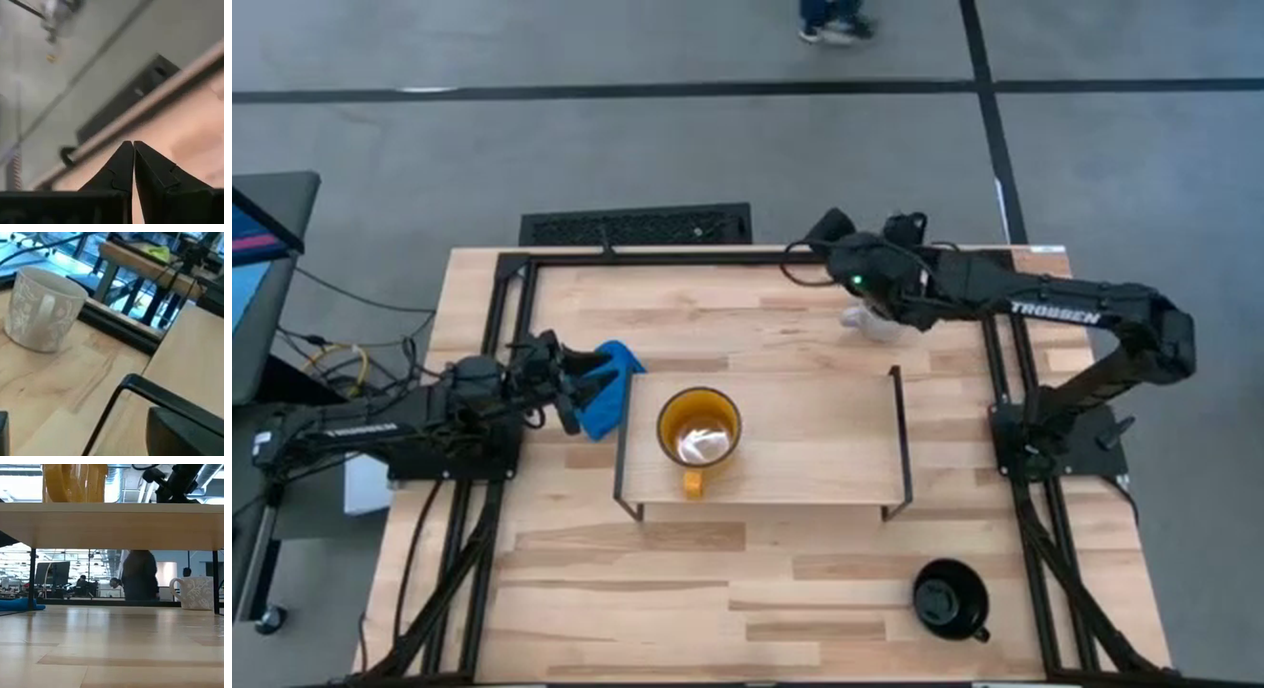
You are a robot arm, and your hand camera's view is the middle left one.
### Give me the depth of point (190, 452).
8.4 centimetres

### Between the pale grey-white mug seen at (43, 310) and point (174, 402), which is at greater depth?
the pale grey-white mug seen at (43, 310)

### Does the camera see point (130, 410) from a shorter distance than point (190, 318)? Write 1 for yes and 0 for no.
1

